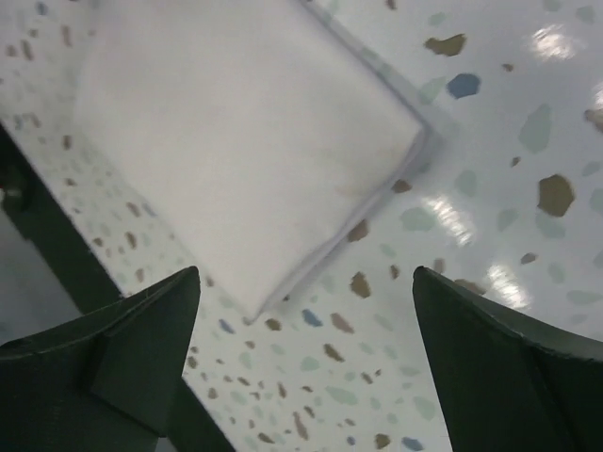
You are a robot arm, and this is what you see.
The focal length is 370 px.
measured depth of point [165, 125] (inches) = 12.1
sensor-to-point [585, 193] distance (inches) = 6.8
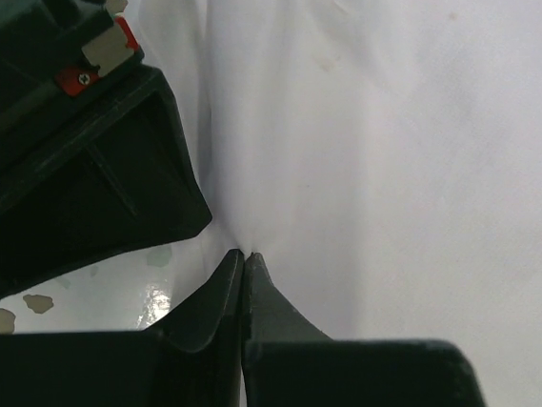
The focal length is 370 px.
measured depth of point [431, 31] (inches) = 6.9
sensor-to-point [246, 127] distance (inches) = 6.4
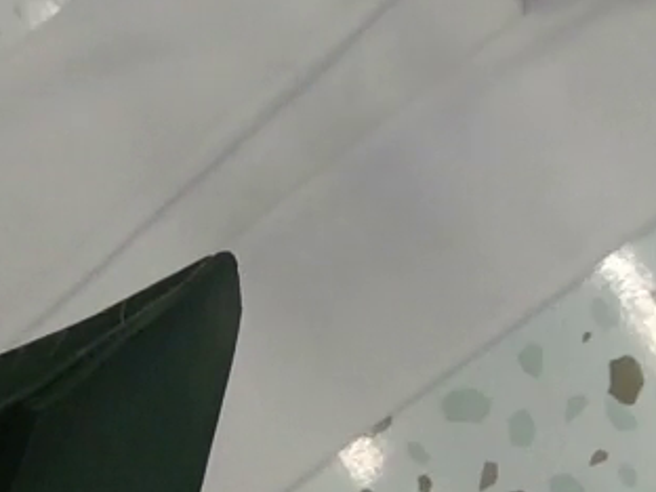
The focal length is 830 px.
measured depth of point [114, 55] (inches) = 15.0
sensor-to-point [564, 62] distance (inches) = 13.4
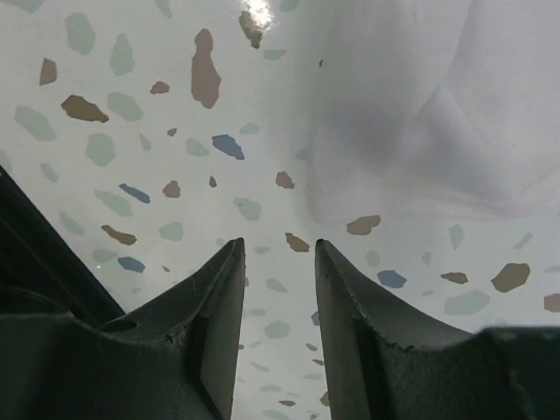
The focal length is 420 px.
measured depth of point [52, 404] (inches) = 1.3
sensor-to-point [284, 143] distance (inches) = 6.9
